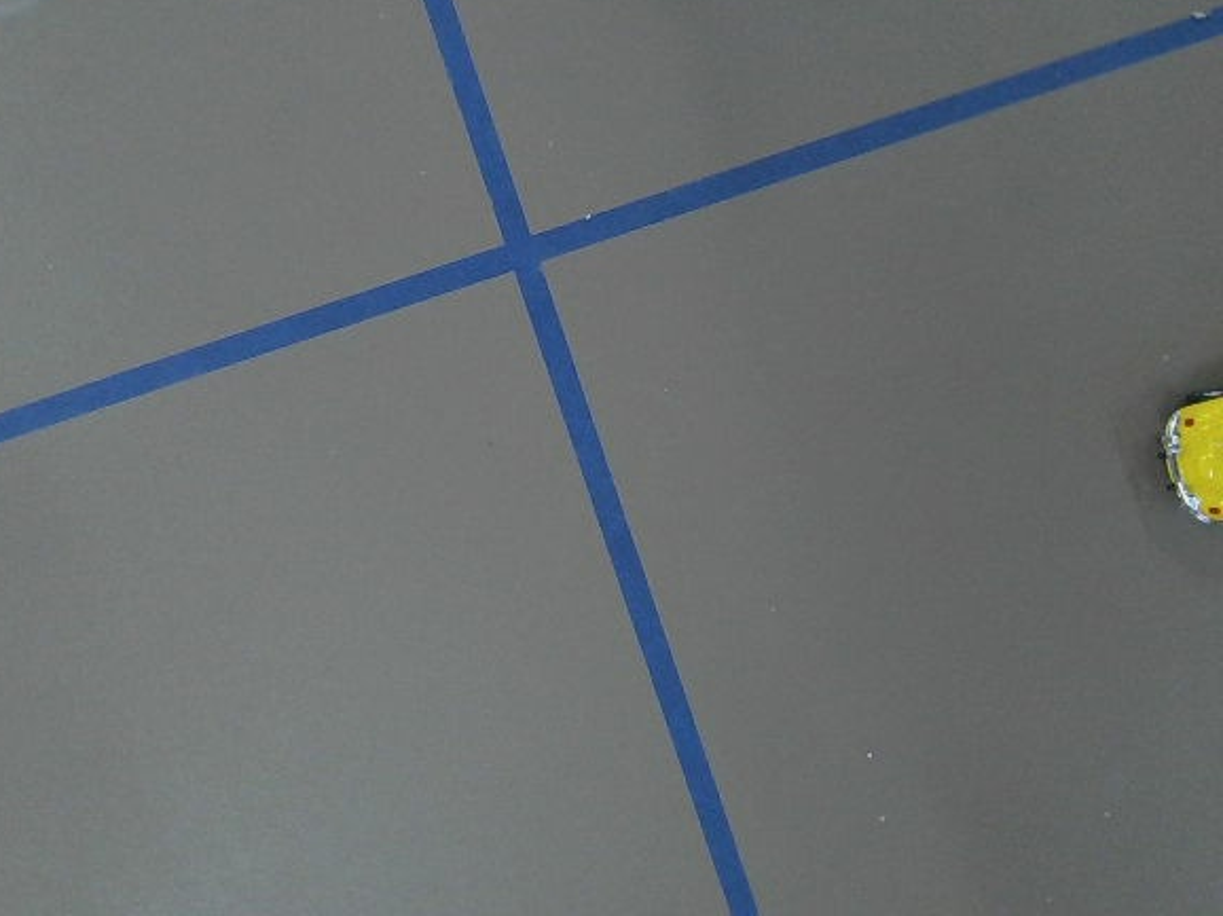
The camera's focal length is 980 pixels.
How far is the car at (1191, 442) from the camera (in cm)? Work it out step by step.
True size ≈ 4.0 cm
Edges: (1191, 400), (1191, 513)
Apparent size = 513 − 400 = 113 px
Distance = focal length × true size / apparent size = 980 × 4.0 / 113 = 34.7 cm
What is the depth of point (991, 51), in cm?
36.2
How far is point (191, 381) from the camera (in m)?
0.361
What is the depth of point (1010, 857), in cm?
37.1
